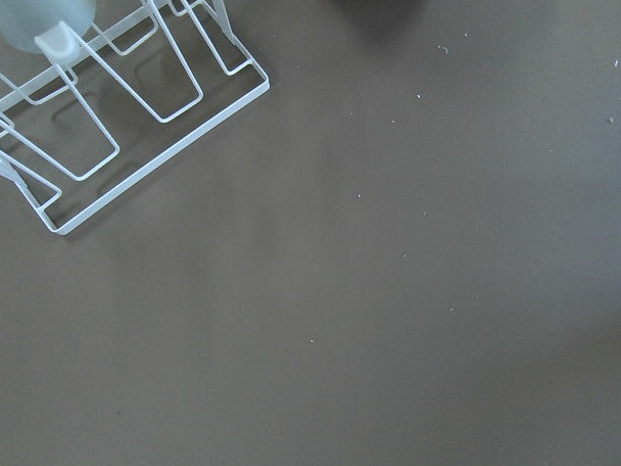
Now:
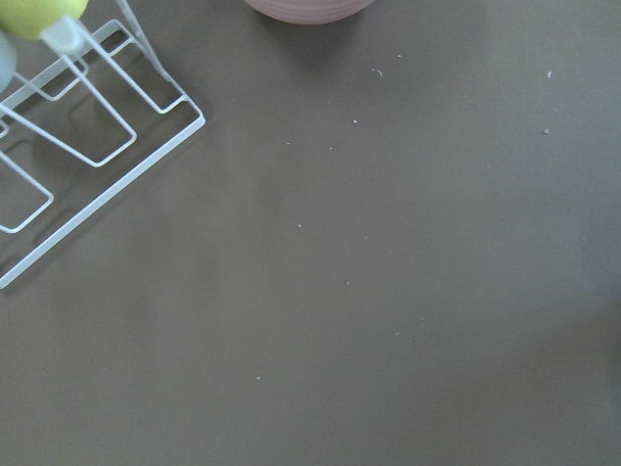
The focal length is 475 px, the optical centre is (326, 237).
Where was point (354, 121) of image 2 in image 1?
[418, 96]
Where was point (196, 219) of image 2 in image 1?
[256, 181]
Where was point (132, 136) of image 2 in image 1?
[198, 95]
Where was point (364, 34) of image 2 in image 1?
[432, 10]
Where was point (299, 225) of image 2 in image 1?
[358, 195]
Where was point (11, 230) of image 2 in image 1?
[78, 178]
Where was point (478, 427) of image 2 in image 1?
[525, 407]
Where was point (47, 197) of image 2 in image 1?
[114, 148]
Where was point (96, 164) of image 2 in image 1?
[162, 119]
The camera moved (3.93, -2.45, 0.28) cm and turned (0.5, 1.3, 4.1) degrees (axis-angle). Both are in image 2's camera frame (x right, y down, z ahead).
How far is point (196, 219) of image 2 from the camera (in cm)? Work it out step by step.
Same point in image 1: (256, 181)
Lens distortion: small
Without the rotation = (256, 181) rotated by (-0.5, -1.3, -4.1) degrees = (241, 191)
Shift in x = 241 - 196 = 45 px
Pixels from centre = 241 - 326 = -85 px
Depth = (focal length * move right - pixels from centre * move ahead) / shift = (475 * 3.93 - (-85) * 0.28) / 45 = (1866.75 - (-23.8)) / 45 = 1890.55 / 45 = 42.0 cm
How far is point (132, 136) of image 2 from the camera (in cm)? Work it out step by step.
Same point in image 1: (198, 95)
Lens distortion: small
Without the rotation = (198, 95) rotated by (-0.5, -1.3, -4.1) degrees = (177, 109)
Shift in x = 177 - 132 = 45 px
Pixels from centre = 177 - 326 = -149 px
Depth = (focal length * move right - pixels from centre * move ahead) / shift = (475 * 3.93 - (-149) * 0.28) / 45 = (1866.75 - (-41.72)) / 45 = 1908.47 / 45 = 42.4 cm
